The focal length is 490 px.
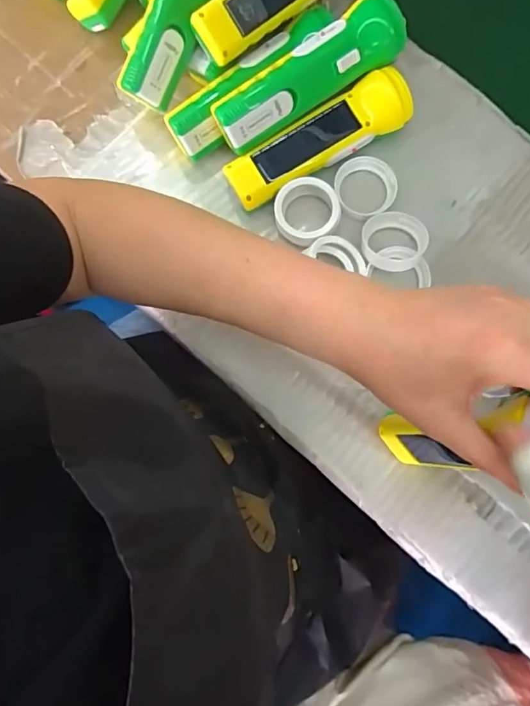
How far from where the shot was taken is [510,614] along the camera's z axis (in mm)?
371

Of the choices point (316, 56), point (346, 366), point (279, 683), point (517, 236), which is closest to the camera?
point (346, 366)

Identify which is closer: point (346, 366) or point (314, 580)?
point (346, 366)

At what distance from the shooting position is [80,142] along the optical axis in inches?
16.85

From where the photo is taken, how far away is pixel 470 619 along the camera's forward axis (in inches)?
35.49

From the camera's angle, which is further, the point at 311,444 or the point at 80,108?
the point at 80,108

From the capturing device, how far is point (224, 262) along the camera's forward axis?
0.280 m

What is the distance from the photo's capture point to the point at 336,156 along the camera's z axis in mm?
395

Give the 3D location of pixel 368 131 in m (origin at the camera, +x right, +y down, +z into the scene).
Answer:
(0.085, -0.184, 0.389)

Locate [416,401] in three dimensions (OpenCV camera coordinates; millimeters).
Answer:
(77, 24, 246)

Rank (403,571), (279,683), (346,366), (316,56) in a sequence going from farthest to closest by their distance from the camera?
(403,571)
(279,683)
(316,56)
(346,366)

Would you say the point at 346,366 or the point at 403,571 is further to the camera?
the point at 403,571

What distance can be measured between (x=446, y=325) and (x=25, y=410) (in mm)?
186

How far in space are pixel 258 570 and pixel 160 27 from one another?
402mm

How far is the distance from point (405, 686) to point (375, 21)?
69.0 cm

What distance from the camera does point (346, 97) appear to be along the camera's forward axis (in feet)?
1.274

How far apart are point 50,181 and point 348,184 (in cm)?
24.5

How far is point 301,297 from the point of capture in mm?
268

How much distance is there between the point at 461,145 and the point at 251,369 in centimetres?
27.2

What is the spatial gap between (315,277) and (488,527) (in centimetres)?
25.2

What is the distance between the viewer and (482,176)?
0.412m

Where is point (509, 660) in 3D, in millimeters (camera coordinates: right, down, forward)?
(290, 364, 588)

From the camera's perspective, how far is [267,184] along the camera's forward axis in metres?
0.392
